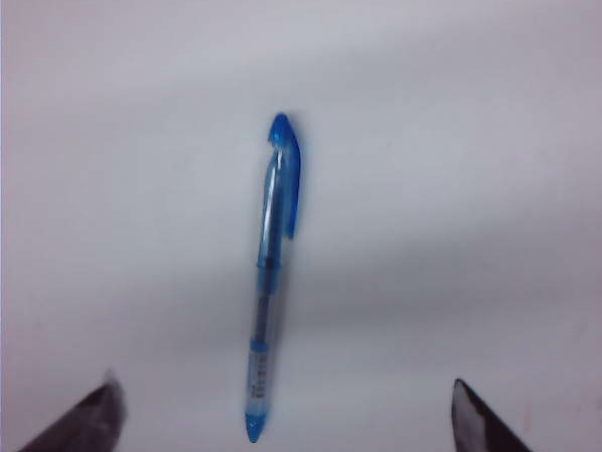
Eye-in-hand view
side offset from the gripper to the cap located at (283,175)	left by 0.013 meters
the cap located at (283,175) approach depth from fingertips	0.118 meters
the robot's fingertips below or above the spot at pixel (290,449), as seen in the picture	above
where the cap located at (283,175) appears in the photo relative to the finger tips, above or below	above
